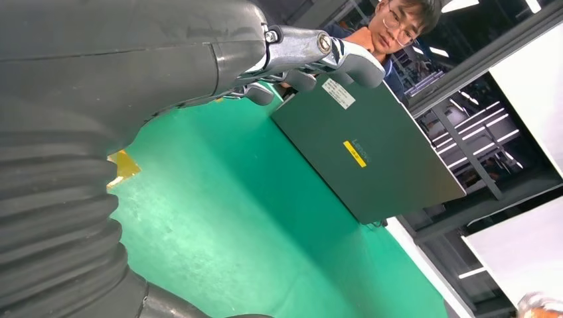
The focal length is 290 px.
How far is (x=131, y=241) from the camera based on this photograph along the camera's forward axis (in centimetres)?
25.4
